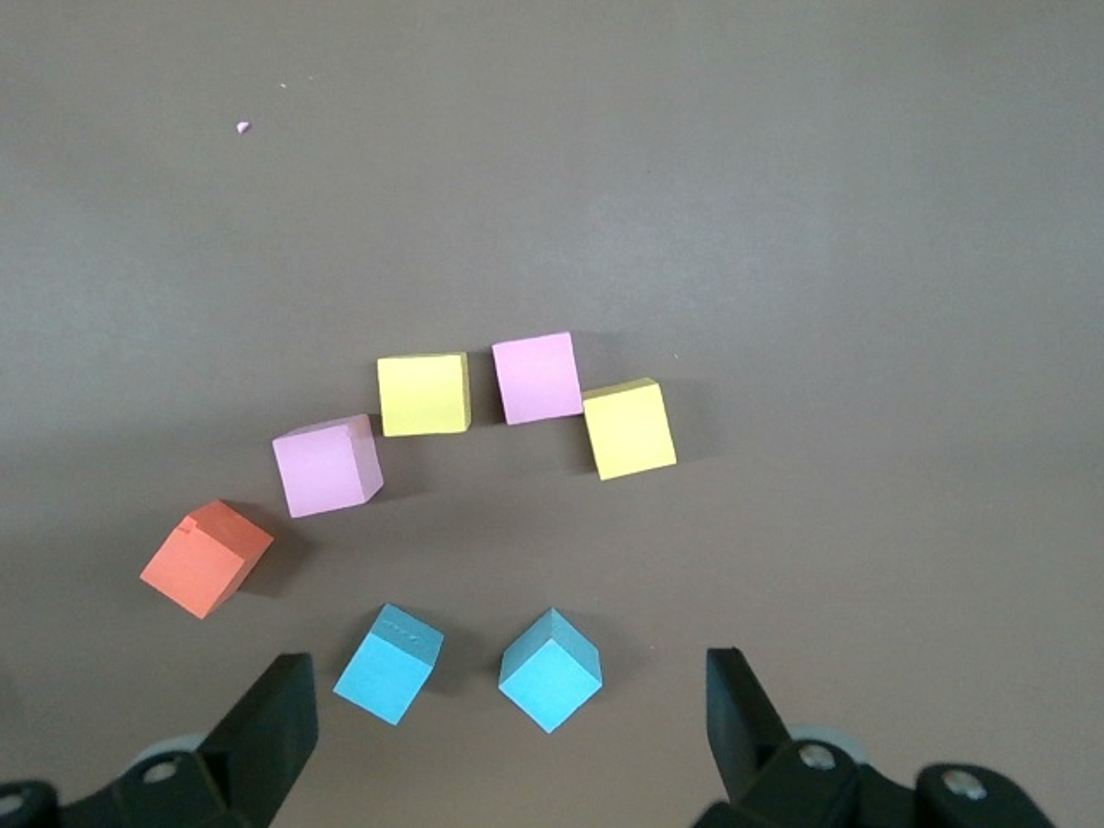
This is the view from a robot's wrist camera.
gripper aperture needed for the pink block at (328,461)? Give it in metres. about 0.074 metres
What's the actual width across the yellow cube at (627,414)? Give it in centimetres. about 5.8 centimetres
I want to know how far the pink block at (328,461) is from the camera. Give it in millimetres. about 508 millimetres
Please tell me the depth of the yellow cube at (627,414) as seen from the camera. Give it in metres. about 0.503 metres
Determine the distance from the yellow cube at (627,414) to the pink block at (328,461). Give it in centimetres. about 22.9 centimetres
